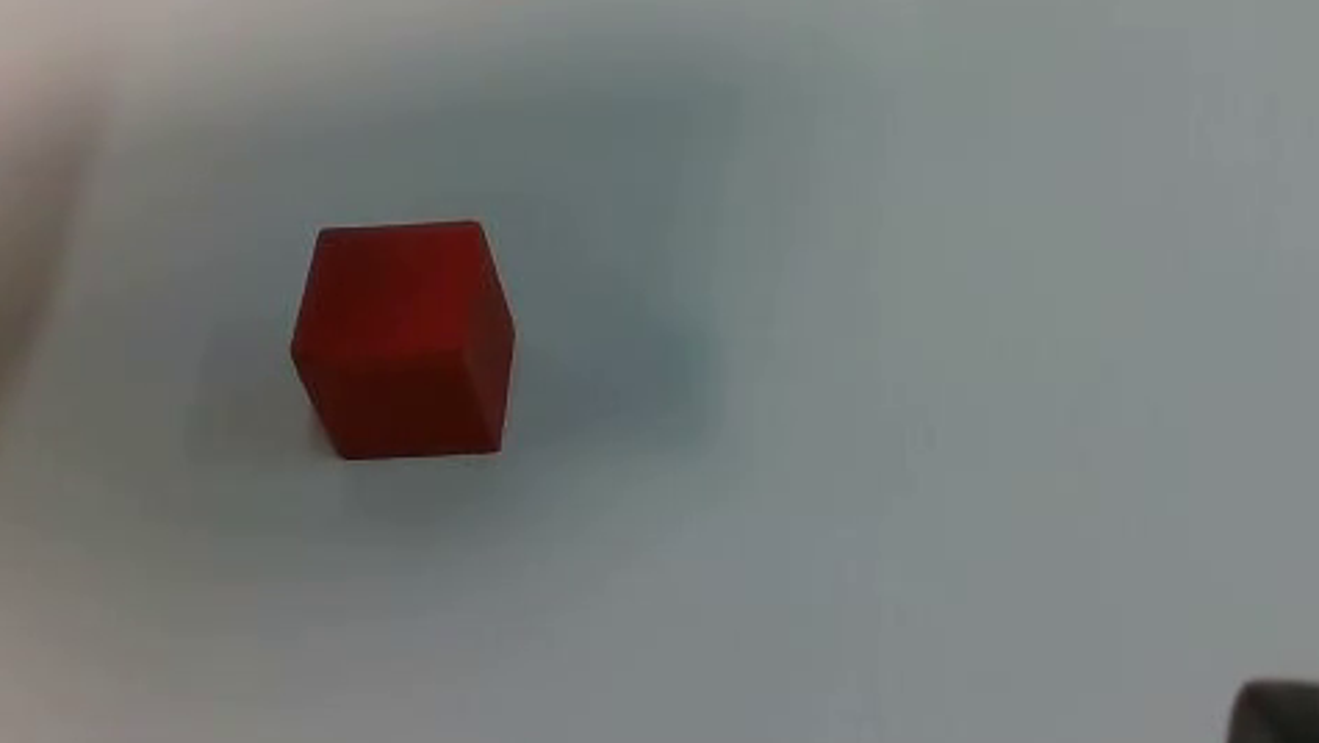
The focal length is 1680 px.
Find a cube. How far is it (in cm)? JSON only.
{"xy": [403, 339], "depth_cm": 46.4}
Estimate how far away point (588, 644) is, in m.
0.46
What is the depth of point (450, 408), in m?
0.48
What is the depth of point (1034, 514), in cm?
46.5
